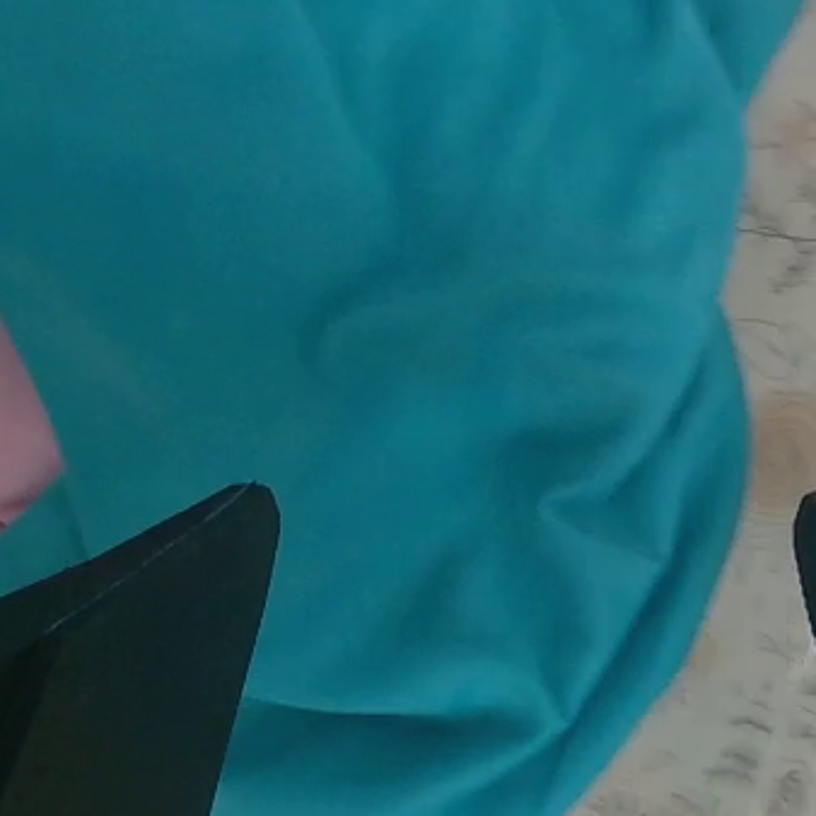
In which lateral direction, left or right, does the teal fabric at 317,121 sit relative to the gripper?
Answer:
left
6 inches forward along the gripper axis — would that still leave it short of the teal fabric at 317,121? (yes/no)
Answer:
no
